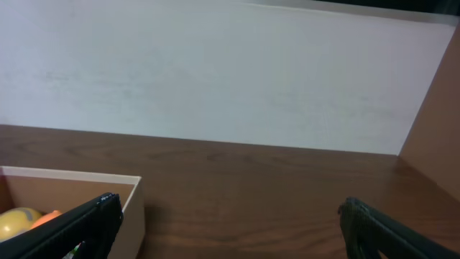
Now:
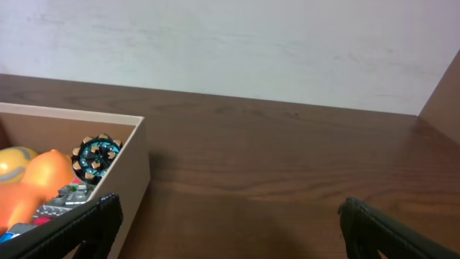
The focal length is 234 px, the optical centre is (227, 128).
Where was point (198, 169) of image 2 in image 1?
[190, 220]
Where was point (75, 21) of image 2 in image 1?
[78, 77]
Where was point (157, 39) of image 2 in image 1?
[153, 92]
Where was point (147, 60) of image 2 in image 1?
[144, 111]
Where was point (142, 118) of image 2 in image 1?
[140, 177]
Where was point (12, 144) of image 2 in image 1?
[15, 205]
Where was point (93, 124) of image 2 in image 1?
[94, 184]
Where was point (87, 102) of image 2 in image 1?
[85, 152]
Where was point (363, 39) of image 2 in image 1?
[340, 89]
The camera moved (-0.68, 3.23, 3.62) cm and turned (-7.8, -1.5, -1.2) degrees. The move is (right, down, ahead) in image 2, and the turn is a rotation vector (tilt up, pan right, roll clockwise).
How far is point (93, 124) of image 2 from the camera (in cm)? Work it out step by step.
Same point in image 1: (94, 184)
Lens distortion: small
Without the rotation = (94, 184) rotated by (7.8, 1.5, 1.2) degrees = (104, 148)
Parallax in y = 148 − 124 = 24 px
Pixels from centre = 148 − 128 = 20 px
Depth = (focal length × move down − pixels from centre × move ahead) ÷ parallax = (234 × 3.23 − 20 × 3.62) ÷ 24 = (755.82 − 72.4) ÷ 24 = 683.42 ÷ 24 = 28.5 cm
